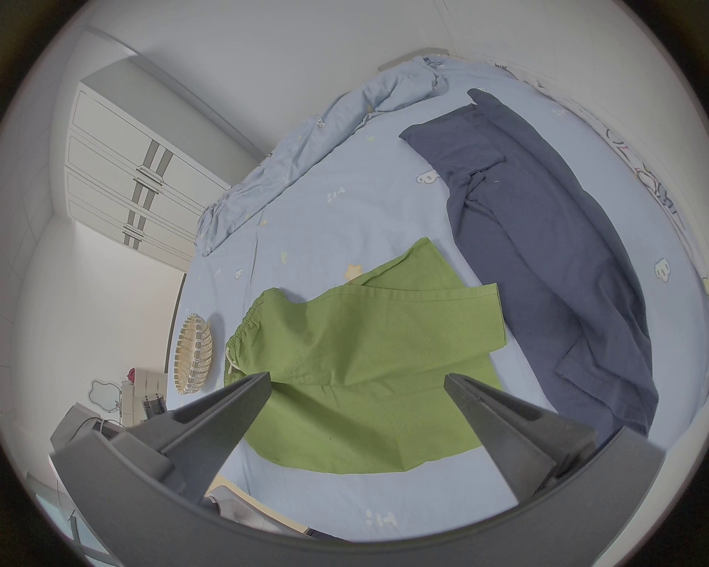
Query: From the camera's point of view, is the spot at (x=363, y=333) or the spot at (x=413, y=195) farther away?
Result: The spot at (x=413, y=195).
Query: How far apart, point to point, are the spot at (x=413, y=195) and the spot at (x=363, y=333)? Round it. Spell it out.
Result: Twenty-six centimetres.
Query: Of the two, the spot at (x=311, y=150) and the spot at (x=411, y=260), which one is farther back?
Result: The spot at (x=311, y=150).
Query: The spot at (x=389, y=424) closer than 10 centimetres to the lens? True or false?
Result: False.
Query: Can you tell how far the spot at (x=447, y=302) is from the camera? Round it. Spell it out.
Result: Twenty-two centimetres.
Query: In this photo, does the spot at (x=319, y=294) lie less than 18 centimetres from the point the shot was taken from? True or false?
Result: False.
